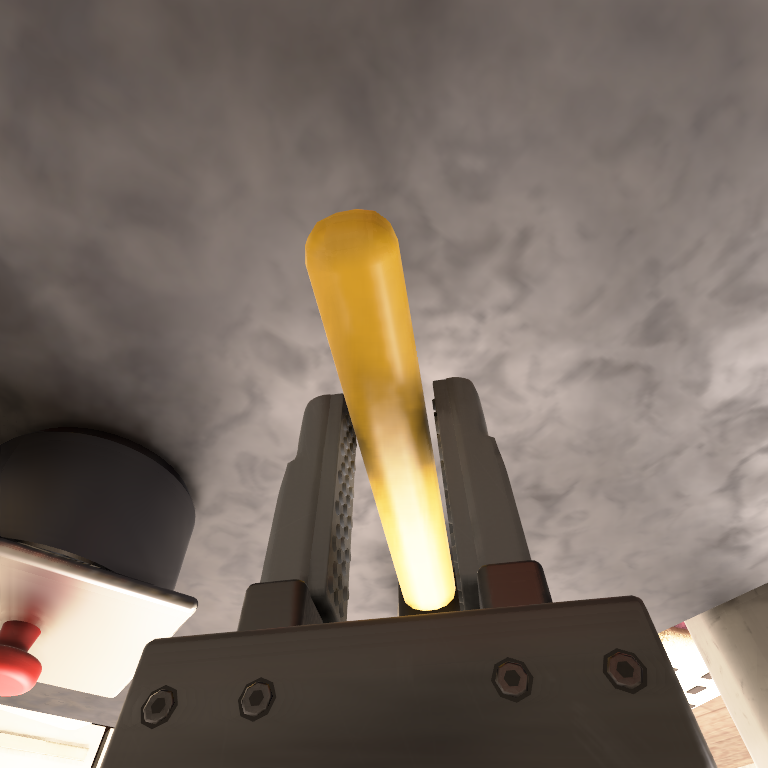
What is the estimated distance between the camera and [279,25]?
174 millimetres

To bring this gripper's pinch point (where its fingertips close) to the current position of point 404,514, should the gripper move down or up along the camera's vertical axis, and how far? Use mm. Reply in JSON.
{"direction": "down", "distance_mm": 28}

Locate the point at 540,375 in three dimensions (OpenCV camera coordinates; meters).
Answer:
(0.086, -0.005, 0.269)

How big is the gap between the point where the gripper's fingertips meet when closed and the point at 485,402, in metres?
0.161

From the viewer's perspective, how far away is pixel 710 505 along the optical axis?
0.339 meters

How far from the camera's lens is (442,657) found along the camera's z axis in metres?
0.061

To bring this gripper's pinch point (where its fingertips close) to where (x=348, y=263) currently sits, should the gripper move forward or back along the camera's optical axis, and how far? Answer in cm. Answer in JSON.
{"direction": "back", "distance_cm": 4.4}

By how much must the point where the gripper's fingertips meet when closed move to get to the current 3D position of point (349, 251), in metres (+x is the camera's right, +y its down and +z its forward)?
(-0.008, -0.030, -0.045)

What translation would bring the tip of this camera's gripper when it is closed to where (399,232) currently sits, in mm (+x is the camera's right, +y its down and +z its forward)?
(5, -75, 90)

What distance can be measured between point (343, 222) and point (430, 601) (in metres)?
0.122

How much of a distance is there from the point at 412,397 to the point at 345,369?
17 millimetres

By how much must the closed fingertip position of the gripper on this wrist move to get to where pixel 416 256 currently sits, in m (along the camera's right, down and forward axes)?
(0.013, -0.066, 0.097)

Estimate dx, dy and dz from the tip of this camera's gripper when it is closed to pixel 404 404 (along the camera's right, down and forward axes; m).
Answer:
(0.002, -0.002, -0.023)

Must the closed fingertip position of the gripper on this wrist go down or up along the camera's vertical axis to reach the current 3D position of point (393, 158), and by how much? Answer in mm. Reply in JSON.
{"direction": "up", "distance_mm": 100}

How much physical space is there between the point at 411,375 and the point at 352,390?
0.013m

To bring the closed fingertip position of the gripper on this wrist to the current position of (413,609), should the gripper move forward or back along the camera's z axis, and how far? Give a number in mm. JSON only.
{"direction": "forward", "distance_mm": 30}

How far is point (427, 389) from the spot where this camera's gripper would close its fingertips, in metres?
0.146

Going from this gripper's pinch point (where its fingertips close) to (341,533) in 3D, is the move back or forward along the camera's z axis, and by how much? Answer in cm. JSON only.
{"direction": "back", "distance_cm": 3.2}

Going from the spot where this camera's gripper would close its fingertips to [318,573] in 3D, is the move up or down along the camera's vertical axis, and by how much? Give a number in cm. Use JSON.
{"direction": "down", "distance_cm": 2.6}

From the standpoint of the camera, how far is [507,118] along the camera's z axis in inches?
7.57
